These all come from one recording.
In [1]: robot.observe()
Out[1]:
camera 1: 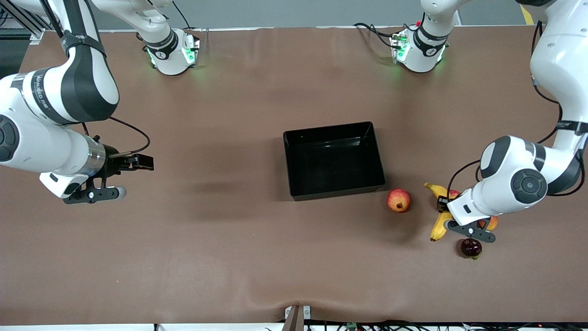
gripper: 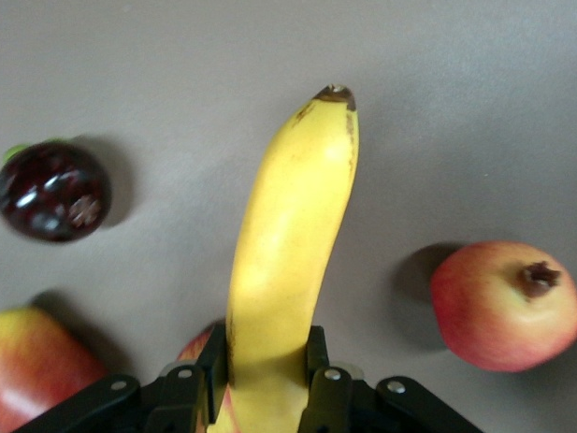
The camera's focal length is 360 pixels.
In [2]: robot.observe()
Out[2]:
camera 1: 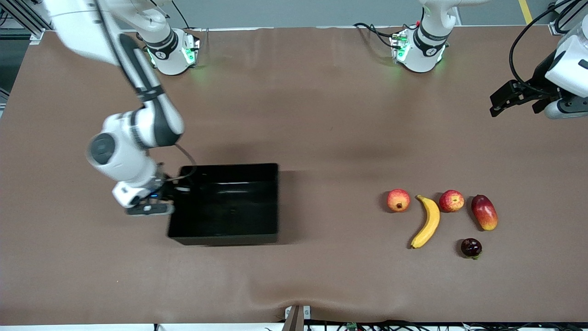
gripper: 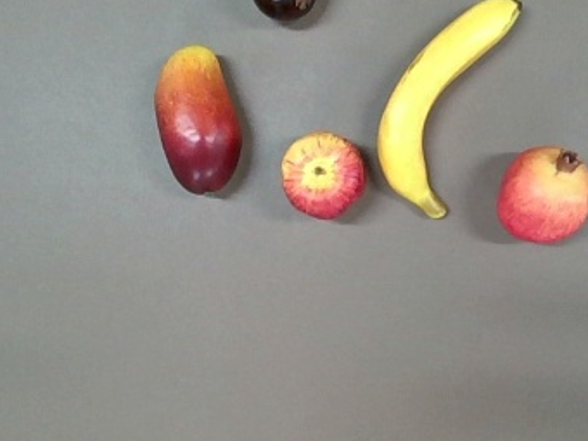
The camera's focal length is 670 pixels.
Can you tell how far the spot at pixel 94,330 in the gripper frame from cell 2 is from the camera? It's roughly 0.648 meters from the lens.
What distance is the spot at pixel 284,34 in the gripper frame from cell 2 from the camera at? Approximately 0.613 meters.
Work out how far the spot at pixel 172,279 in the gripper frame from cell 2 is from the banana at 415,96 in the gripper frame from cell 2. Around 0.275 meters, point to point.
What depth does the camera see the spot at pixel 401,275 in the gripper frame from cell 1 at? Somewhere near 0.257 meters.
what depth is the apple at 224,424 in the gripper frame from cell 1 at 0.203 meters, roughly.
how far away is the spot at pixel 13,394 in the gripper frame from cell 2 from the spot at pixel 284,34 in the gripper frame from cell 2 approx 0.426 meters
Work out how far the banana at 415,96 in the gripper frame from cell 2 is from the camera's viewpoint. Looks like 0.558 meters.
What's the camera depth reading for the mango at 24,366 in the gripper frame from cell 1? The depth is 0.217 meters.
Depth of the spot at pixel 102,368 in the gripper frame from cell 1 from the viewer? 0.248 meters or so.
